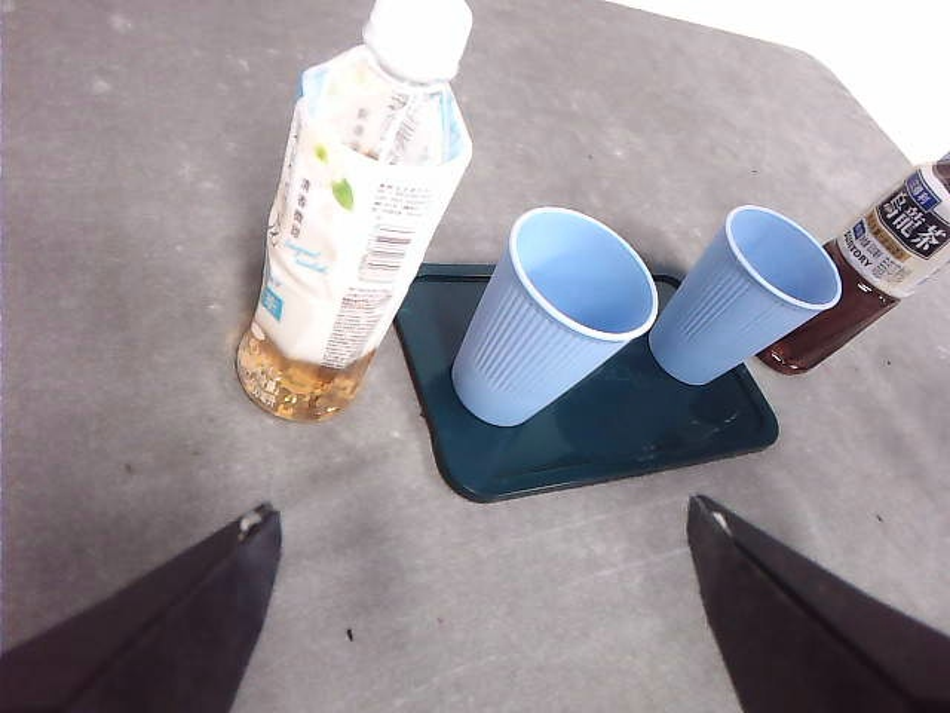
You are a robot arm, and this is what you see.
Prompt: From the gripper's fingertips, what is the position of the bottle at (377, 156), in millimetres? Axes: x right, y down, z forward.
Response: (-38, -99, 110)

